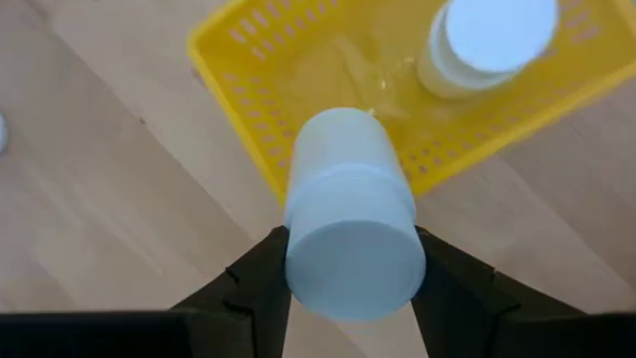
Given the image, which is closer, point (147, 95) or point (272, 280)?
point (272, 280)

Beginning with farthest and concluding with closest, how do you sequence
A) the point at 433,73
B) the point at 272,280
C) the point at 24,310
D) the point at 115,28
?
the point at 24,310
the point at 115,28
the point at 433,73
the point at 272,280

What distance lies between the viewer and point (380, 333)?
0.706 ft

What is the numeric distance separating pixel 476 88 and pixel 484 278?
9.3 cm

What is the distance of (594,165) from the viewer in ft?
0.602

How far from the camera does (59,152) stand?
238 millimetres

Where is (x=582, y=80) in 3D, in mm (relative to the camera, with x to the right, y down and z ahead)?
(105, -39, 138)

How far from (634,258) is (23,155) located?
0.389 m

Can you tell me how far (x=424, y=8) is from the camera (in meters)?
0.185

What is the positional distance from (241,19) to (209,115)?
75mm

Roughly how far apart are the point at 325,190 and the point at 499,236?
0.481 ft

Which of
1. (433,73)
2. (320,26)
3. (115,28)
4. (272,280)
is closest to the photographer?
(272,280)

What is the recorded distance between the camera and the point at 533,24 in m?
0.112

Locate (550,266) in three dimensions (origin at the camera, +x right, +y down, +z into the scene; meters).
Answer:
(0.129, 0.049, 0.193)

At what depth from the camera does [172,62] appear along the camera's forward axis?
0.216m

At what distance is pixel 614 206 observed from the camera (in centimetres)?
18.4

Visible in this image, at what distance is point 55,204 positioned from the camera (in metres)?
0.244

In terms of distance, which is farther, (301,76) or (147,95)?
(147,95)

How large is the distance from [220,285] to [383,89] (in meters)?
0.155

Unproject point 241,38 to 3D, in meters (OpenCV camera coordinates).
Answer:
(-0.037, -0.068, 0.166)

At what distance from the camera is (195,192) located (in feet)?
0.735

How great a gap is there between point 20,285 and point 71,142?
124mm
